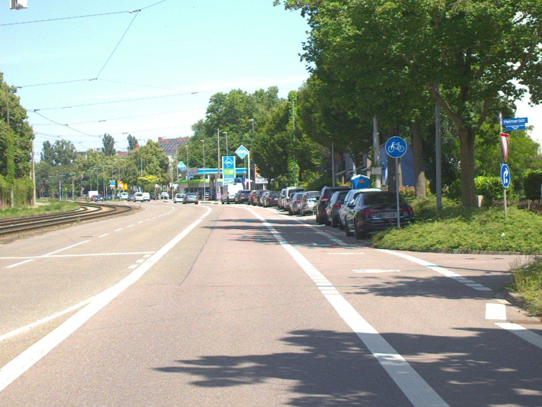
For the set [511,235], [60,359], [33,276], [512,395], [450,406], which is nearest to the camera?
[450,406]

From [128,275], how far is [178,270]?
1.29m

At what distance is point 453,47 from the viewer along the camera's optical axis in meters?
34.1

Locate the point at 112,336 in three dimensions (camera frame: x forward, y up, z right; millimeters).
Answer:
(13255, -1378, -1651)

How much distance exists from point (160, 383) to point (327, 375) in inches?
60.8

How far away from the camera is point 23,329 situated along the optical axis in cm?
1418

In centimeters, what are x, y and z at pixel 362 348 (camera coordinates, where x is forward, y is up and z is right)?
(1250, -141, 90)

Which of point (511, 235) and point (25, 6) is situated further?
point (511, 235)

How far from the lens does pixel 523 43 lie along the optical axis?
3611 centimetres

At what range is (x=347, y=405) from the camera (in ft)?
30.1

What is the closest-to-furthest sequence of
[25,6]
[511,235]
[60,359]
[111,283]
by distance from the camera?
[60,359] → [111,283] → [25,6] → [511,235]

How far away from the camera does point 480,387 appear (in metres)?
10.2

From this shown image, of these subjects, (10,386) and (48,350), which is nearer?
(10,386)

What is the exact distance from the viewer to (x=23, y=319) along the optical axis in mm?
15303

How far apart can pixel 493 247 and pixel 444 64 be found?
612 cm

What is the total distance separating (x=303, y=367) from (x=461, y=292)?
8.62 m

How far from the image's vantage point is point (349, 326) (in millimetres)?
14669

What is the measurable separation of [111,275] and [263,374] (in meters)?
12.7

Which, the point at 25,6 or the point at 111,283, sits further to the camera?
the point at 25,6

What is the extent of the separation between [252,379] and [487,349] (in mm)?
3219

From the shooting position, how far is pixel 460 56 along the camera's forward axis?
3527 centimetres

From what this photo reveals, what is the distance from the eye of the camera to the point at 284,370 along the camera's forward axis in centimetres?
1094

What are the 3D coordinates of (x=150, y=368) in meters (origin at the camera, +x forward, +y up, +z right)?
(10.87, -1.40, -1.04)
